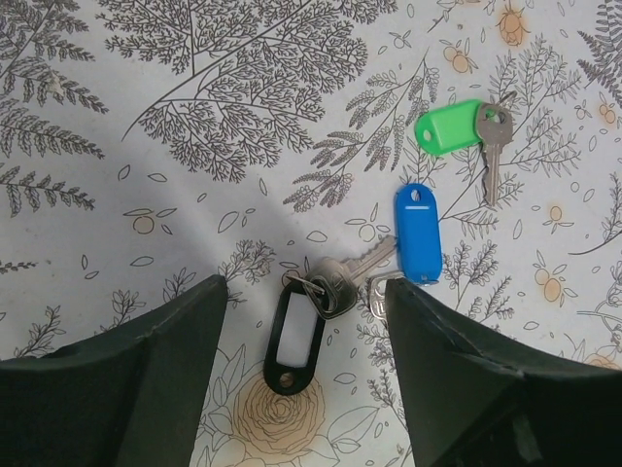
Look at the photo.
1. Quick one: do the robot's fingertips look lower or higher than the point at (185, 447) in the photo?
higher
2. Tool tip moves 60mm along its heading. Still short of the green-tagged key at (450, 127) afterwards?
yep
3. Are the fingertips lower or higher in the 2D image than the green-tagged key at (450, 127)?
lower
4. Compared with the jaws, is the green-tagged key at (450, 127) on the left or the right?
right
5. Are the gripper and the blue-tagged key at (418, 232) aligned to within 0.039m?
nope
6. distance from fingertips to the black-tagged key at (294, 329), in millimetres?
about 22mm
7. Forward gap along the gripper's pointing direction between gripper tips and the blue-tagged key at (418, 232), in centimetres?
about 3.3cm
